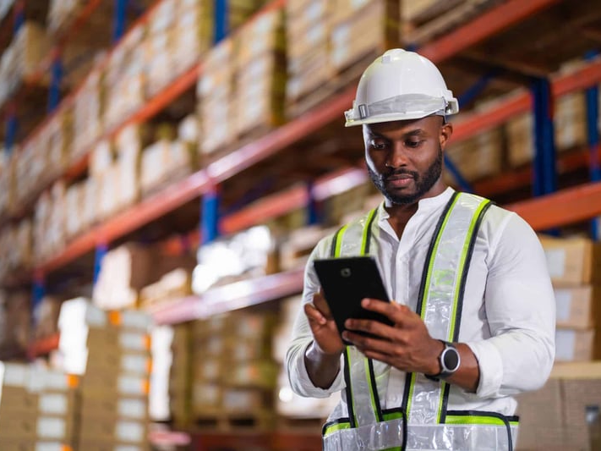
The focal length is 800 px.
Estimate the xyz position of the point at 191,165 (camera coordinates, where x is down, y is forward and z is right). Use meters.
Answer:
(-0.49, 6.60, -0.89)

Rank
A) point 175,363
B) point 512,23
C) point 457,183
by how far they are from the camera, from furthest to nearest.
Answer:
point 175,363 > point 457,183 > point 512,23

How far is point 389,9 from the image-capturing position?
4.39 metres

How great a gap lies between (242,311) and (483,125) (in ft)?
8.00

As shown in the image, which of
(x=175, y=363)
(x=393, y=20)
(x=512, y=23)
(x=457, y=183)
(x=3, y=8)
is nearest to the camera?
(x=512, y=23)

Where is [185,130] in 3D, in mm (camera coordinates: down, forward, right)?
(-802, 6820, -973)

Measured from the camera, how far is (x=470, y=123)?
5.66 meters

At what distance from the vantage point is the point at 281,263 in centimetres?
550

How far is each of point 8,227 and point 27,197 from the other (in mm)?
1173

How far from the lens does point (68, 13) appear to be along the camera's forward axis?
9.55 meters

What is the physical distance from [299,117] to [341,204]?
2810 mm

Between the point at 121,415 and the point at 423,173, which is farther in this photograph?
the point at 121,415

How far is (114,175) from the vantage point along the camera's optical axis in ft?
25.8

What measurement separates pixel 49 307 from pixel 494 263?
28.2 feet

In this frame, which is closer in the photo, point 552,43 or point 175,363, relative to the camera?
point 552,43

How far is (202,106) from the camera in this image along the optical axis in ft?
21.1

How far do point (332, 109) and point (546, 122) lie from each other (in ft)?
4.08

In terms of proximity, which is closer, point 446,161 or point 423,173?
point 423,173

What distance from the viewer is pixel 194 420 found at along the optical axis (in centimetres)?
638

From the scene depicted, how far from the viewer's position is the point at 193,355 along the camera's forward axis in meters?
6.46

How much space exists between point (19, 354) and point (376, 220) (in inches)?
387

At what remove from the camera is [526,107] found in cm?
523

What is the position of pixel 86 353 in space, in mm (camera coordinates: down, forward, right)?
(866, 5473, -1451)
